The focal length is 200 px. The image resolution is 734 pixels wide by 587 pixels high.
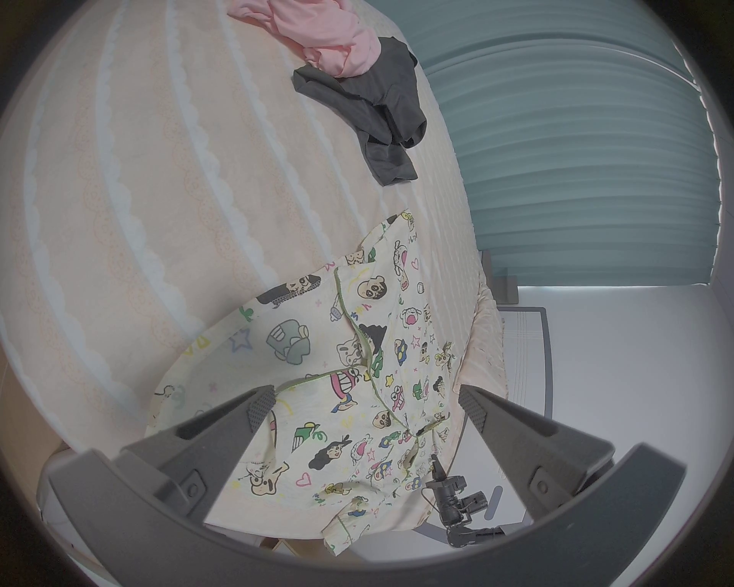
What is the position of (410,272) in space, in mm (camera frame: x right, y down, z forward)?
(82, -39, 359)

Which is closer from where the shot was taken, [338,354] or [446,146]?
[338,354]

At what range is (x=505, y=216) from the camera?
1196mm

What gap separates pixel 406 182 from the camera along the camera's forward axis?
1.248 feet

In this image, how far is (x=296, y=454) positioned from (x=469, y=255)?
0.983 metres

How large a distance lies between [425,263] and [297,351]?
338mm

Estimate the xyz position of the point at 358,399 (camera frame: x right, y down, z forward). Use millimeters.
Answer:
(-11, 145, 249)

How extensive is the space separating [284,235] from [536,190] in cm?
156.7

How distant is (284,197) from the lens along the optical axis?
178mm

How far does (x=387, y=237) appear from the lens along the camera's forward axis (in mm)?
301

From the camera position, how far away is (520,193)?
1.036 metres

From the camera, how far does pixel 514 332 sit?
3.592 feet

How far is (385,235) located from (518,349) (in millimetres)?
1212

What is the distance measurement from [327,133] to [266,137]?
0.097 meters

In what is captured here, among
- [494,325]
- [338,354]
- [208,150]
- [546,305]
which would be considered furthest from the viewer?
[546,305]

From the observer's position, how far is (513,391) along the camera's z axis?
2.710 ft

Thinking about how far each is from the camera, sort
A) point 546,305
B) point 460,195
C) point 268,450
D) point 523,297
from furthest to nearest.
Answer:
point 523,297, point 546,305, point 460,195, point 268,450

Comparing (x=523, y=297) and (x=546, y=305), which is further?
(x=523, y=297)

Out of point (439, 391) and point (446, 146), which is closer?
point (439, 391)

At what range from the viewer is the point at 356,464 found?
0.820 feet

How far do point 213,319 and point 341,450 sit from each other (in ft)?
0.771

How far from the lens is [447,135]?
794 millimetres

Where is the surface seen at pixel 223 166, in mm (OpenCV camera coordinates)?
(-123, -109, 129)
